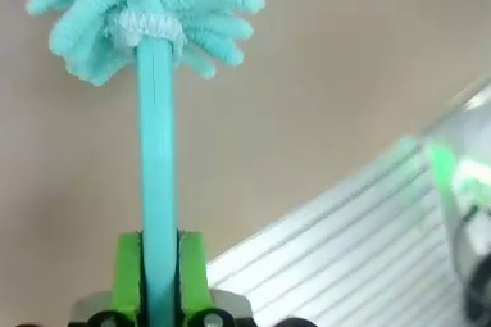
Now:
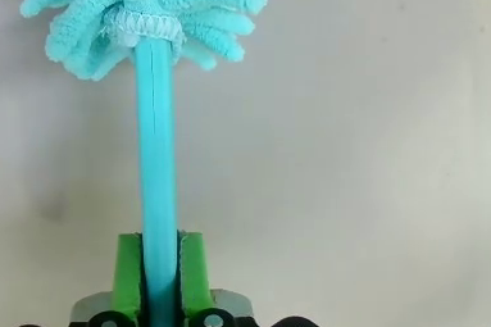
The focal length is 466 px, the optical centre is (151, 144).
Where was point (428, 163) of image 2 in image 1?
out of view
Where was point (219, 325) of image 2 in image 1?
on the gripper
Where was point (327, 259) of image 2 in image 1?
out of view
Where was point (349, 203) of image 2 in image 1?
out of view
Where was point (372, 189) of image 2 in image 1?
out of view
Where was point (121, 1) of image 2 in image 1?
moved
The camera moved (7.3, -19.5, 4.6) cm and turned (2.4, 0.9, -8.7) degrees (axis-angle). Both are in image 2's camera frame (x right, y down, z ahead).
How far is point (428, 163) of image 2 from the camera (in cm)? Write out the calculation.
In image 1: out of view, so can't triangulate
Depth by eye ~ 26.5 cm
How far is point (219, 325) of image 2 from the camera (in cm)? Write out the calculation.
In image 1: it moves with the camera, so can't triangulate
Depth by eye ~ 10.7 cm
